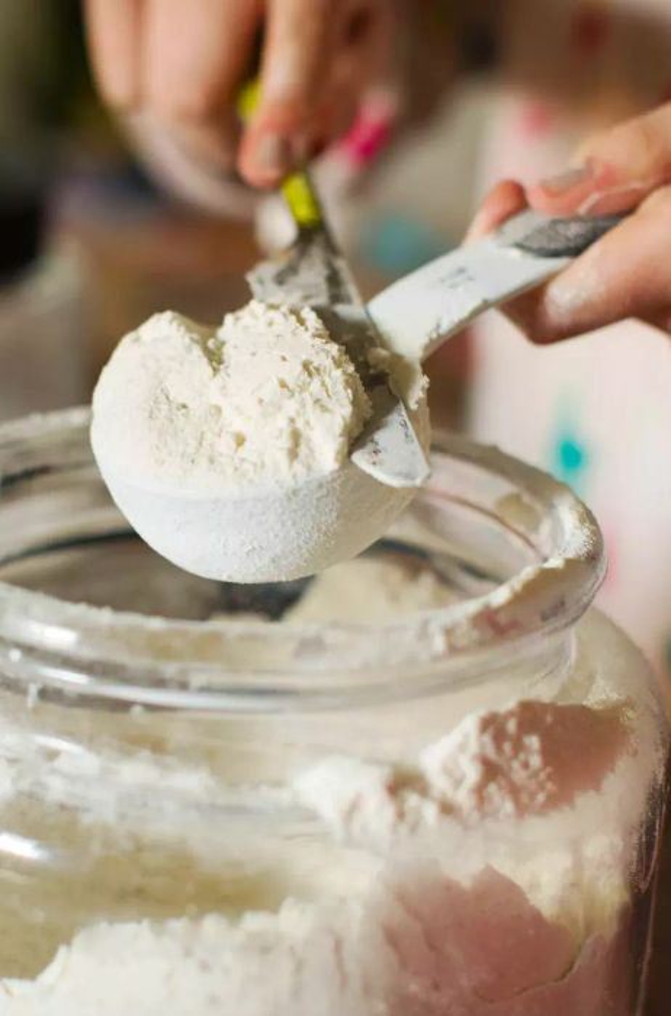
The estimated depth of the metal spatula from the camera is 44.5 cm.
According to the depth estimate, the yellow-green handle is 55.8 cm from the camera.
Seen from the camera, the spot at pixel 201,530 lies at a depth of 41.8 cm.
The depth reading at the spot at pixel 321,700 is 39.5 cm.
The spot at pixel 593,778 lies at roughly 42.1 cm from the camera.
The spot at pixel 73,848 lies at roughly 41.2 cm from the camera.
